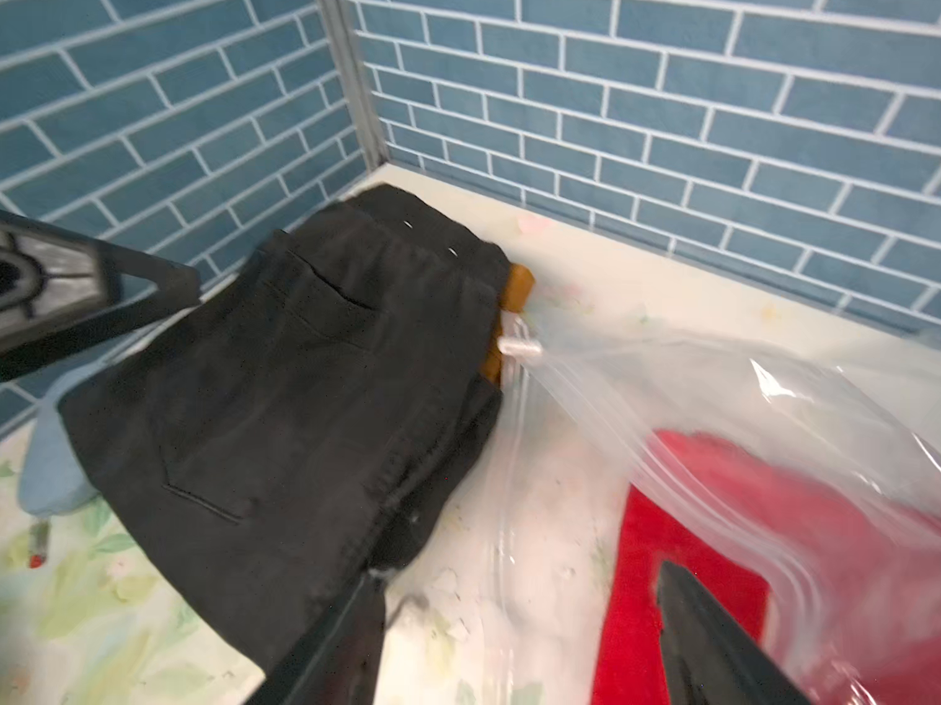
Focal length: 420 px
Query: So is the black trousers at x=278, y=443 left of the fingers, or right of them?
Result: Left
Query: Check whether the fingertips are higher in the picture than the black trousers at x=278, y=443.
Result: No
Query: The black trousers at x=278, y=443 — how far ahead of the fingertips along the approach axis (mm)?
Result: ~153 millimeters
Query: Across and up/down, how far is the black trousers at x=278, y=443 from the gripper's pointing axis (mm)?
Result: Left 152 millimeters / down 86 millimeters
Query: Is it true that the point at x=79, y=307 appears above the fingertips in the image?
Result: Yes
